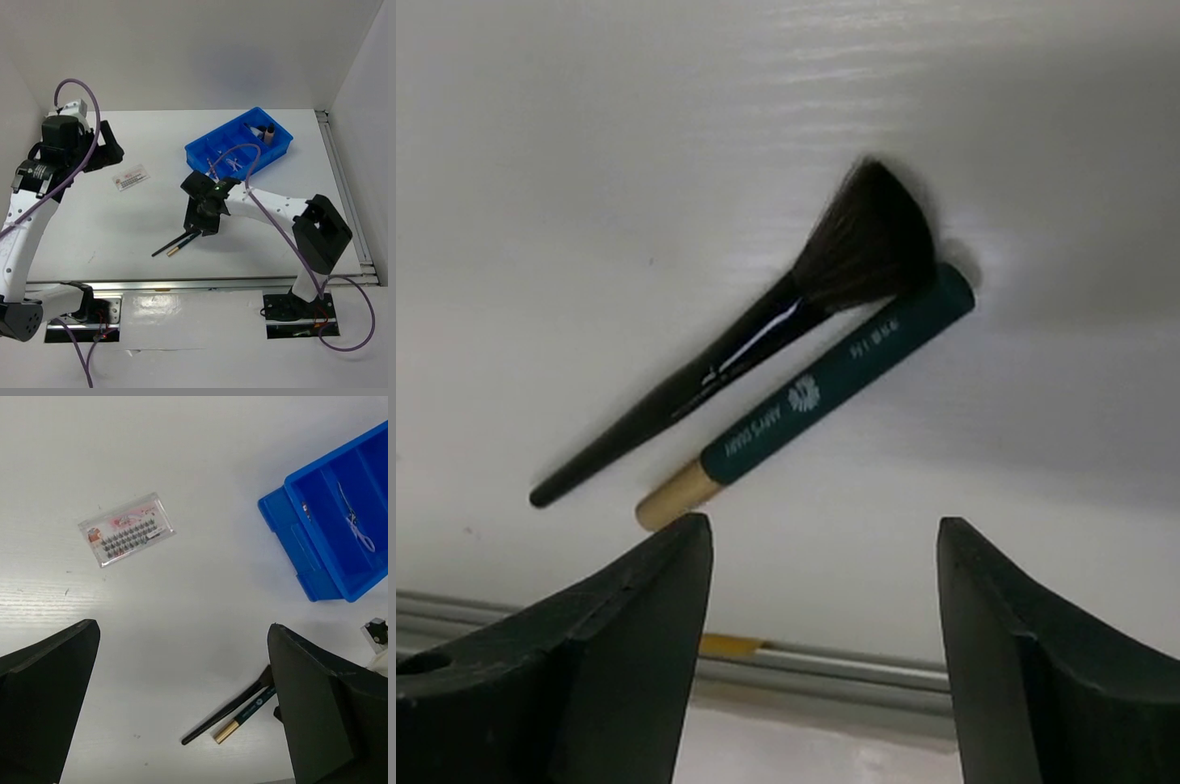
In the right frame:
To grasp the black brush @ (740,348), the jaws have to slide left.
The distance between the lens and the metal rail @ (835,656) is 275 millimeters.
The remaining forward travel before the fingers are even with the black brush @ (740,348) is 57 millimeters.
